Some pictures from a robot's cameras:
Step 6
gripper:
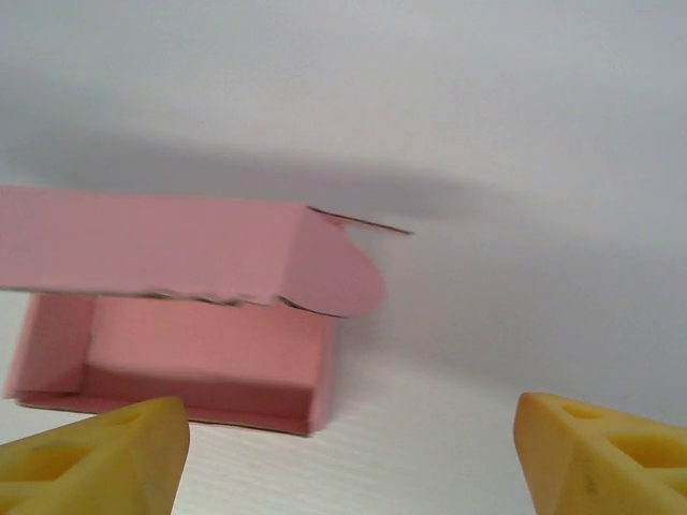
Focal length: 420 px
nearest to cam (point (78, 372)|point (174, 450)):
point (174, 450)
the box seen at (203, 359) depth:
23.5 centimetres
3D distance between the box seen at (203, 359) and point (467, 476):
15.3 centimetres
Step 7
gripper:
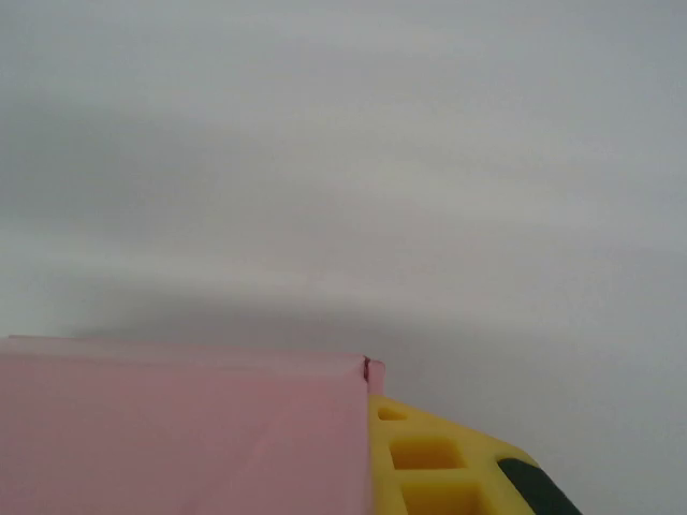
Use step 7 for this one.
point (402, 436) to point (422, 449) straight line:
0.4 centimetres
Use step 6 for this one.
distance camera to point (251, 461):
21.7 centimetres
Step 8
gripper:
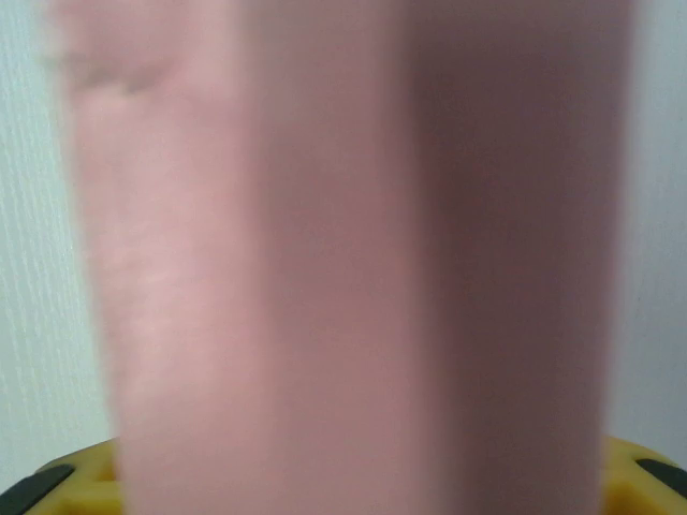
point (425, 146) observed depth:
12.3 centimetres
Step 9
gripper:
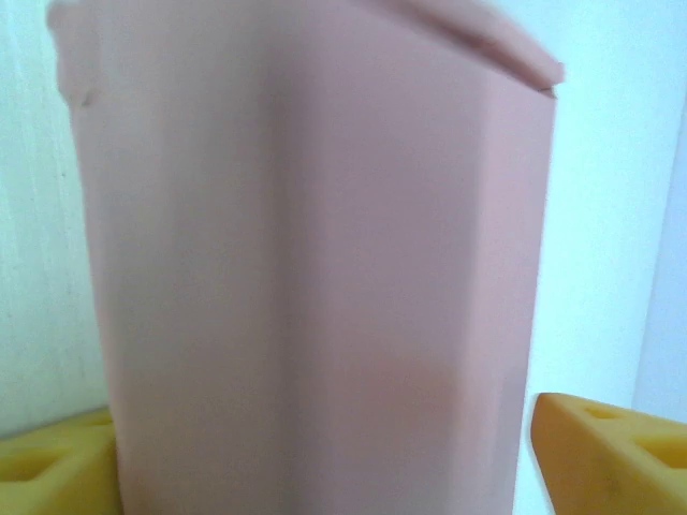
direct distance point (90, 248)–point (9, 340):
2.0 centimetres
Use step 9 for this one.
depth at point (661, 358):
38.4 centimetres
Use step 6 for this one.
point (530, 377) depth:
22.4 centimetres
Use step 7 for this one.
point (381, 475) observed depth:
5.9 centimetres
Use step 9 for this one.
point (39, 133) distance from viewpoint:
6.9 centimetres
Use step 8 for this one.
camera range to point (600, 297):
13.3 centimetres
